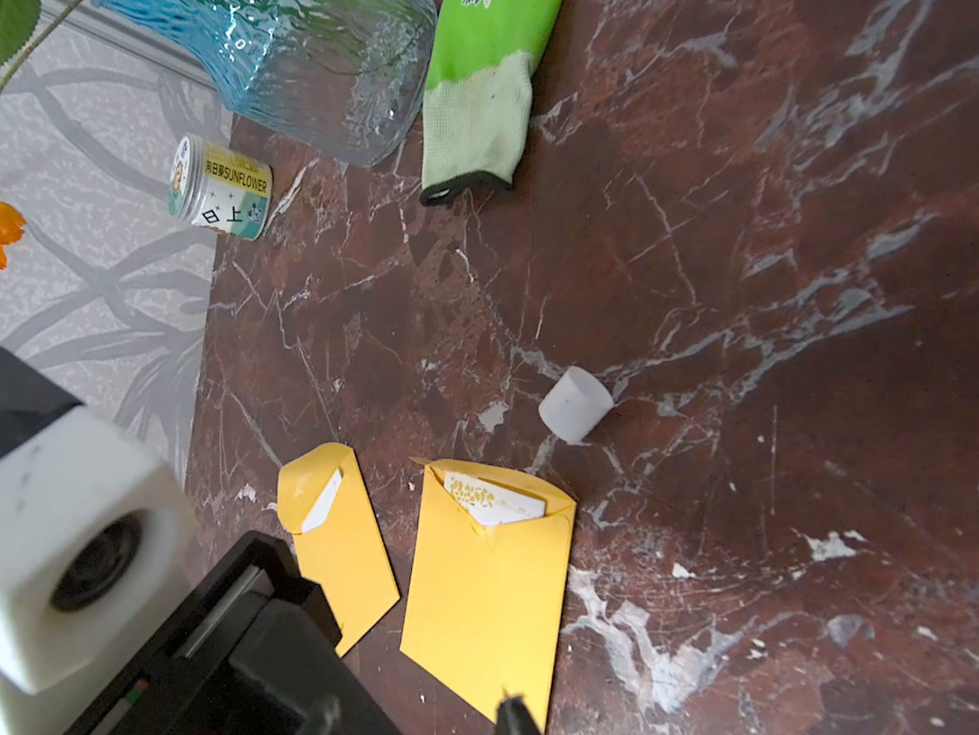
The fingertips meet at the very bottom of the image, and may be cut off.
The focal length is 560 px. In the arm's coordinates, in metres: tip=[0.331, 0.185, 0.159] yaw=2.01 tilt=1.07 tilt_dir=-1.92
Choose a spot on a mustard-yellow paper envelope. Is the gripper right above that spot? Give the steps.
Mustard-yellow paper envelope: at (484, 610)
Going straight down, the gripper lands at: (780, 630)
Error right in the picture ≈ -0.137 m
Error up in the picture ≈ -0.009 m (measured parallel to the ground, though from here the point appears above the landing spot)
Picture right, in the arm's axes = (cos(yaw), sin(yaw)) = (cos(2.01), sin(2.01)) = (-0.425, 0.905)
Picture up, in the arm's axes = (-sin(yaw), cos(yaw)) = (-0.905, -0.425)
Move = error right · picture right + error up · picture up = -0.137 · (-0.425, 0.905) + (-0.009) · (-0.905, -0.425) = (0.066, -0.120) m
Goal = tip + move = (0.331, 0.185) + (0.066, -0.120) = (0.397, 0.065) m
Distance to move = √(0.066² + (-0.120)²) = 0.137 m
Lined up (within 0.02 m)? 0.137 ≥ 0.02, so no
